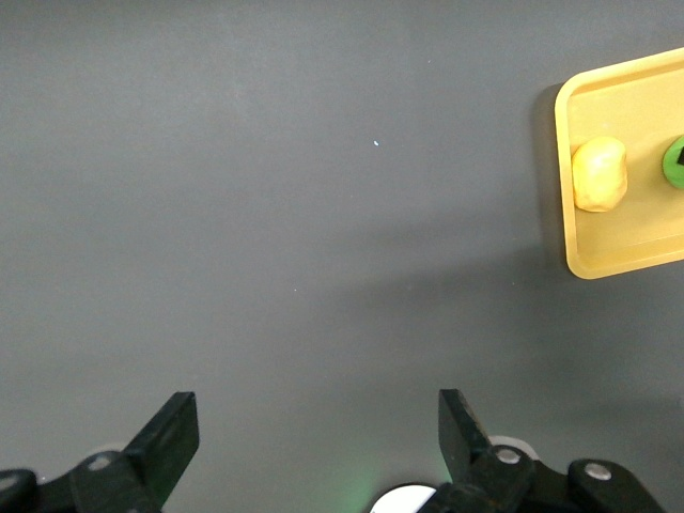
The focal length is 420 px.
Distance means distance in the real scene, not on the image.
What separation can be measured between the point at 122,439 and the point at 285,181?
1.575 feet

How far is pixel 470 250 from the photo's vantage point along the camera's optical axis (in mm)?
564

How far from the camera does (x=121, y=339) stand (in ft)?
1.944

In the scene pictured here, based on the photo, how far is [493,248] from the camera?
0.564 meters

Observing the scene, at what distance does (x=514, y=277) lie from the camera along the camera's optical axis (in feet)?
1.891

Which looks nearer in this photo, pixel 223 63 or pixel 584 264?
pixel 223 63

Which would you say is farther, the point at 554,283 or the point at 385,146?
the point at 554,283

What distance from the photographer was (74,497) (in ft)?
0.311

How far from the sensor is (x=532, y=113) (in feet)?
1.692

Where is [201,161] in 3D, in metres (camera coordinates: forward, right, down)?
(0.525, -0.183, -0.126)

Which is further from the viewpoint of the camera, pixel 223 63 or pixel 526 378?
pixel 526 378

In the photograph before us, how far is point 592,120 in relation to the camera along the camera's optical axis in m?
0.515

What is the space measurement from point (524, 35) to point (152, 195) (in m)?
0.501

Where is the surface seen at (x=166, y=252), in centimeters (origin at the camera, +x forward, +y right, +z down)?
(55.8, -24.2, -1.1)

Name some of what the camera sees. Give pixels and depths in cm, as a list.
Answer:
- potato (601, 173): 49.3 cm
- tray (621, 250): 56.5 cm

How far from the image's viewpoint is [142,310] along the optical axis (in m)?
0.581

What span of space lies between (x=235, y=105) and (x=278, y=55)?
7.9 cm

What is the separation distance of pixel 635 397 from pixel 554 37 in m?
0.536
